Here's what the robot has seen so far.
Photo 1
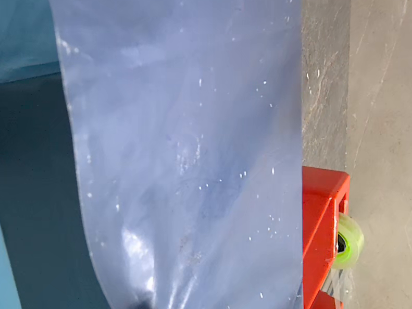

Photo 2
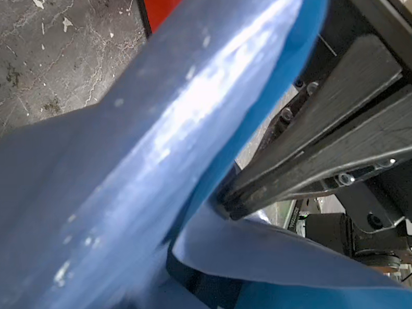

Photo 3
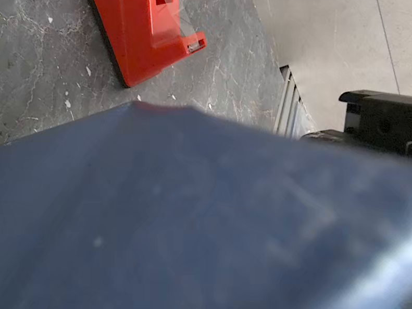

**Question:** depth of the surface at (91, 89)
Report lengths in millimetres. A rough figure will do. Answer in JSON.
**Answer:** {"answer_mm": 266}

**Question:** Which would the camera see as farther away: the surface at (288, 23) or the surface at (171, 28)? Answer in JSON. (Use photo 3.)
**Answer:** {"answer": "surface at (288, 23)"}

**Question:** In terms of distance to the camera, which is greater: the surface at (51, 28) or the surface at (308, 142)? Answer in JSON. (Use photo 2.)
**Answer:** {"answer": "surface at (51, 28)"}

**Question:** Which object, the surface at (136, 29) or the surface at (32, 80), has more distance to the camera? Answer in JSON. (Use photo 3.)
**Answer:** {"answer": "surface at (136, 29)"}

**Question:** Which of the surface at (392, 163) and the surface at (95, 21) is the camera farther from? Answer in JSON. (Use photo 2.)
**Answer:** {"answer": "surface at (95, 21)"}

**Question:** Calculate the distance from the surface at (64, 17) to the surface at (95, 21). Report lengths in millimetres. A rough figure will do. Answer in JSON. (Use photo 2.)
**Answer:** {"answer_mm": 32}

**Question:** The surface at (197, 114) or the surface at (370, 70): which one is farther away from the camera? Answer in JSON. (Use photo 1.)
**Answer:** {"answer": "surface at (370, 70)"}

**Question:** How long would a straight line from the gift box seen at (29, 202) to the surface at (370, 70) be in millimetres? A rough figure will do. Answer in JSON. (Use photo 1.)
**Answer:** {"answer_mm": 717}

